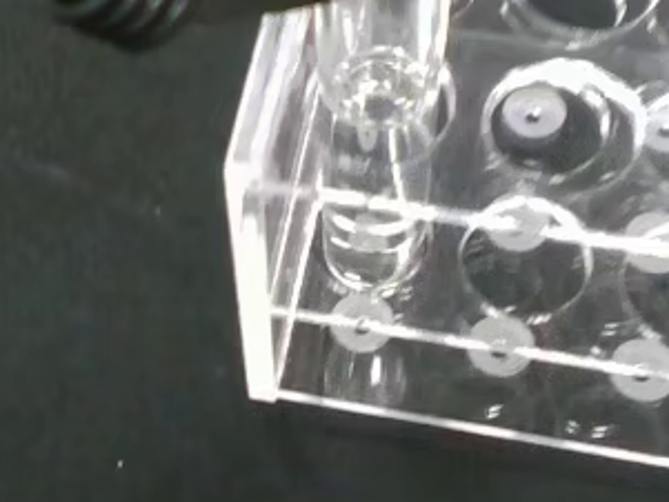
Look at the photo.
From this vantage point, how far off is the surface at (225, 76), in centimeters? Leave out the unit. 27.0
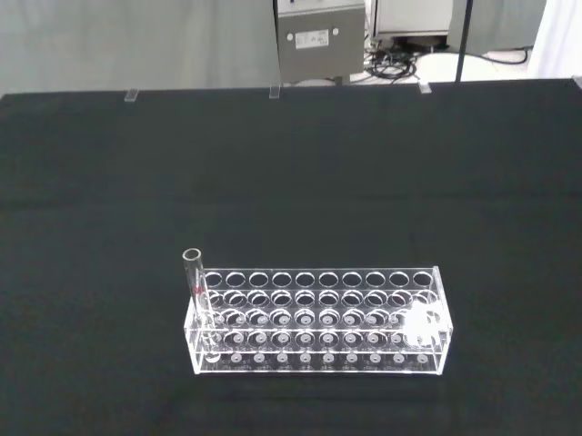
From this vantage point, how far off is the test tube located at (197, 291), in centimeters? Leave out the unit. 51.2
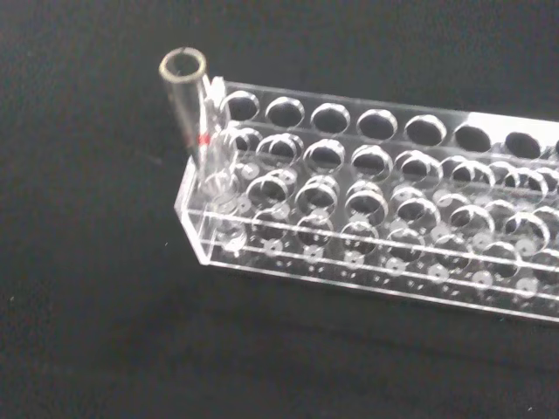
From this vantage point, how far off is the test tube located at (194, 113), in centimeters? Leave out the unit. 20.9
